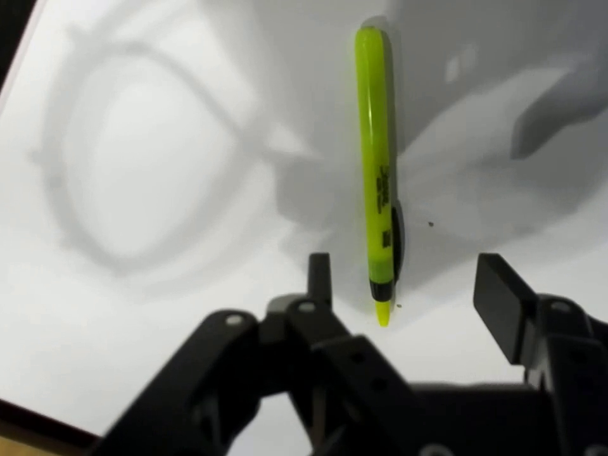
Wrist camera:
What's the range from the camera to the spot at <202, 49>? Answer in a sentence.
In this image, the depth of the spot at <202, 49> is roughly 7 inches.
If I'm looking through this camera, how far away is the spot at <163, 351>? Answer in a sentence.
The camera's distance to the spot at <163, 351> comes out to 11 inches.
So how far away from us is the spot at <262, 258> in this picture? Answer in a sentence.
In this image, the depth of the spot at <262, 258> is roughly 9 inches.
Which sits closer to the camera, the spot at <23, 380> or the spot at <278, 76>, in this frame? Answer in a sentence.
Weighing the spot at <23, 380> against the spot at <278, 76> for camera distance, the nearer is the spot at <278, 76>.
Depth reading at the spot at <453, 170>? Answer in a sentence.
The spot at <453, 170> lies at roughly 8 inches from the camera.
How far is the spot at <23, 380> located from the spot at <453, 170>? Answer in a sentence.
The spot at <453, 170> lies at a distance from the spot at <23, 380> of about 11 inches.
